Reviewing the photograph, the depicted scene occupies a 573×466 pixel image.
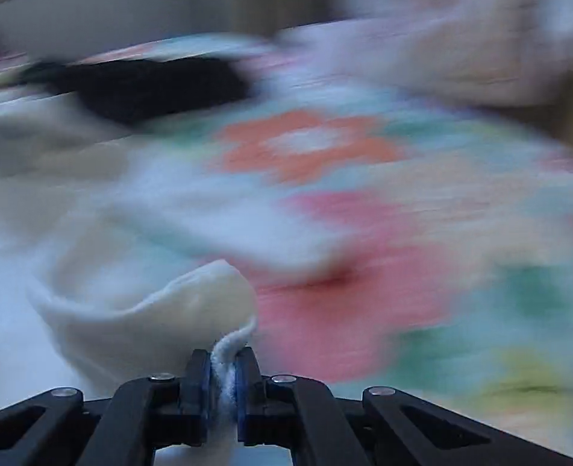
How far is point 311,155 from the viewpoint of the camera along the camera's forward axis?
410 millimetres

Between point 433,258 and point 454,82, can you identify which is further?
point 454,82

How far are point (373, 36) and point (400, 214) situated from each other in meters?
0.349

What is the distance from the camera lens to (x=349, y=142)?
16.94 inches

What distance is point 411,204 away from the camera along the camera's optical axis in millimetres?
342

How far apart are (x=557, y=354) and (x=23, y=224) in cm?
40.2

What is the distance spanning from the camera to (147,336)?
0.146 metres

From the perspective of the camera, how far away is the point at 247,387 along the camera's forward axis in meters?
0.098

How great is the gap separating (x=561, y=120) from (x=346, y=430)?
2.024 ft

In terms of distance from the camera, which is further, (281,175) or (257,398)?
(281,175)

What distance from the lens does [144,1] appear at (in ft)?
3.574

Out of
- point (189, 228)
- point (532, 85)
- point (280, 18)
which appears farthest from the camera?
point (280, 18)

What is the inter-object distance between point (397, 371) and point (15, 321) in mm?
233

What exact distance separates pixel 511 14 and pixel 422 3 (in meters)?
0.125

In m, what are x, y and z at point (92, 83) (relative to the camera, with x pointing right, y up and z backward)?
(-0.233, 0.189, -0.495)

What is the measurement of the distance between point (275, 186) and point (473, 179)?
0.579 ft

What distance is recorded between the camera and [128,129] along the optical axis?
1.472ft

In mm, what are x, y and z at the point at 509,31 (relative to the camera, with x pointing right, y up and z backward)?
(285, 249, -469)

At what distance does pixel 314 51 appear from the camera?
64.3 centimetres

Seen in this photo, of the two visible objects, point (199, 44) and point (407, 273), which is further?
point (199, 44)

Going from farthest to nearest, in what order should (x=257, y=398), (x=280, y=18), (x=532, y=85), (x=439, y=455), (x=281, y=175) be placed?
1. (x=280, y=18)
2. (x=532, y=85)
3. (x=281, y=175)
4. (x=257, y=398)
5. (x=439, y=455)

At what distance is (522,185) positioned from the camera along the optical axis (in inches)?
14.43

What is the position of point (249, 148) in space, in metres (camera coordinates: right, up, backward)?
(-0.034, 0.081, -0.425)
